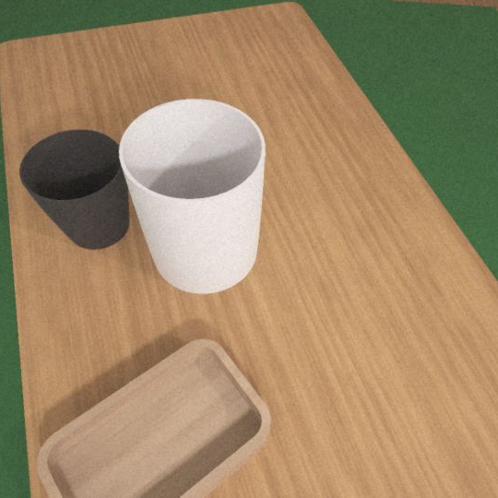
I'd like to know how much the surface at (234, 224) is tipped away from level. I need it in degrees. Approx. 90 deg
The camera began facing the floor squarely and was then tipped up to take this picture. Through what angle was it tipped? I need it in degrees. Approx. 34 deg
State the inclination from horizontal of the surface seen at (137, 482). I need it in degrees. Approx. 0 deg
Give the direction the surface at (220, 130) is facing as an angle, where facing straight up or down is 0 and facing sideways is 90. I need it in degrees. Approx. 90 deg
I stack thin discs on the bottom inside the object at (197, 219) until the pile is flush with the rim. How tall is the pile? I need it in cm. Approx. 10 centimeters
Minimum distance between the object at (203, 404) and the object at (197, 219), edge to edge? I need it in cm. Approx. 4 centimeters
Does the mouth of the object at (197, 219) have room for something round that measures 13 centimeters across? No
